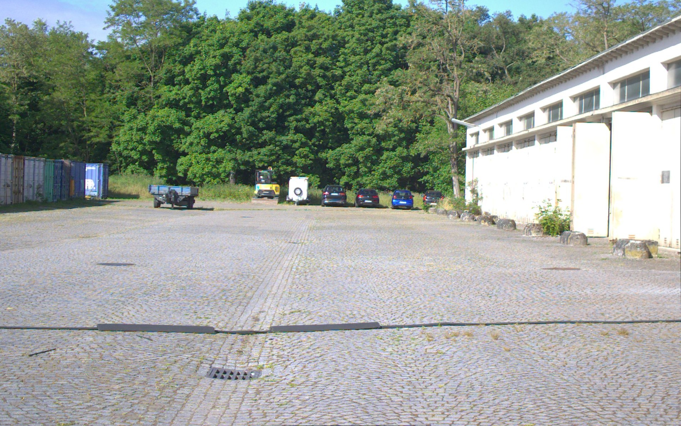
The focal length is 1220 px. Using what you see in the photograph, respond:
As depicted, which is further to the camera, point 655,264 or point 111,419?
point 655,264

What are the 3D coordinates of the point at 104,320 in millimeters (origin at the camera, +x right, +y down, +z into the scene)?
(-2605, 1239, 13539)

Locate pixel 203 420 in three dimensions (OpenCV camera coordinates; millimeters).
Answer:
(-946, 1466, 8495)

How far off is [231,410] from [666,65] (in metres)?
25.9

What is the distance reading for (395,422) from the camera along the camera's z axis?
8259mm

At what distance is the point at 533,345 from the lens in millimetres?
12050

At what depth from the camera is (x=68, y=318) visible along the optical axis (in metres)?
13.5

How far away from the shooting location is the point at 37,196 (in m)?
63.5

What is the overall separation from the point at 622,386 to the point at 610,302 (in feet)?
22.8

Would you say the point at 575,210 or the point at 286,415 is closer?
the point at 286,415

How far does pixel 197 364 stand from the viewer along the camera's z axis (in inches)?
434

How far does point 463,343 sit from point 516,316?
2579 mm

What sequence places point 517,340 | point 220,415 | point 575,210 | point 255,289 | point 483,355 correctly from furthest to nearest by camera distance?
1. point 575,210
2. point 255,289
3. point 517,340
4. point 483,355
5. point 220,415

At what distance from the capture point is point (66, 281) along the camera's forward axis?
727 inches

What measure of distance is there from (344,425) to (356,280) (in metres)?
12.0

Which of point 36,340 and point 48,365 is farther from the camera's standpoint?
point 36,340

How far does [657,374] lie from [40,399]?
5022mm

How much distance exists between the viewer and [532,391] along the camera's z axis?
9353 millimetres

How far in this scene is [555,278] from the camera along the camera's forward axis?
67.7 feet

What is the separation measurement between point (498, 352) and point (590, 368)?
129 cm

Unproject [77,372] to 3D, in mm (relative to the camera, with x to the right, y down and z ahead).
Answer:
(-2127, 1325, 9896)

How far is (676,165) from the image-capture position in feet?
103

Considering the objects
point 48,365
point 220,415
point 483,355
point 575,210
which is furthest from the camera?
point 575,210
